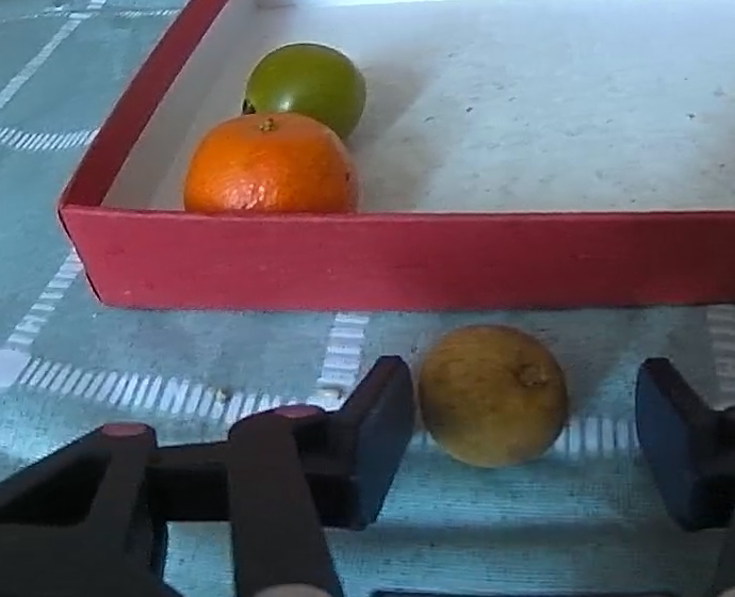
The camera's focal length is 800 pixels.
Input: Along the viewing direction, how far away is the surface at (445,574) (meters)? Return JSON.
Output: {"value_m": 0.15}
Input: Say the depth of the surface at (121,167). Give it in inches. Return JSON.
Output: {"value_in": 9}
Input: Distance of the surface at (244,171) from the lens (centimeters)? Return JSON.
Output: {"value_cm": 18}
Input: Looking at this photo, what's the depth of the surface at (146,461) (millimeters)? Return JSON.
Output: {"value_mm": 96}
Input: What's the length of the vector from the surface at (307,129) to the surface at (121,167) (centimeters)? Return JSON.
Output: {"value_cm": 6}
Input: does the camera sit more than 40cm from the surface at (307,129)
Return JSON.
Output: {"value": false}
